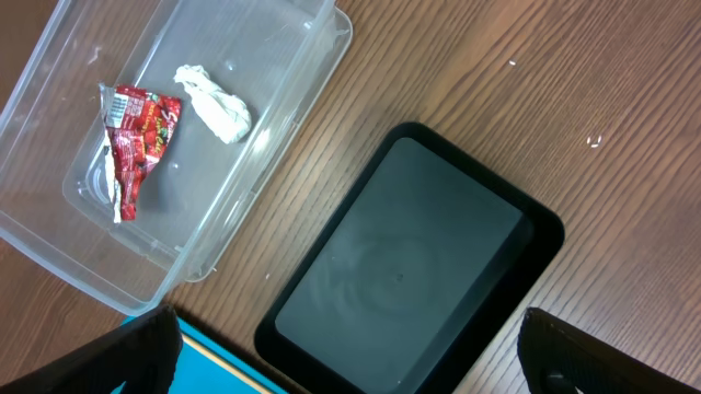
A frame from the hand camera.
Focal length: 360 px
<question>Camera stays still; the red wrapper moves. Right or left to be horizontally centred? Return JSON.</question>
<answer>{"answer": "right"}</answer>
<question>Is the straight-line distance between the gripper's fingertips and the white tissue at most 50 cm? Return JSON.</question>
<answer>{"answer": true}</answer>
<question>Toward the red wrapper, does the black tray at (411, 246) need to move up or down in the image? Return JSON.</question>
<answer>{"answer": "up"}</answer>
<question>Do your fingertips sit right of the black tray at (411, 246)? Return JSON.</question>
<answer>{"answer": false}</answer>
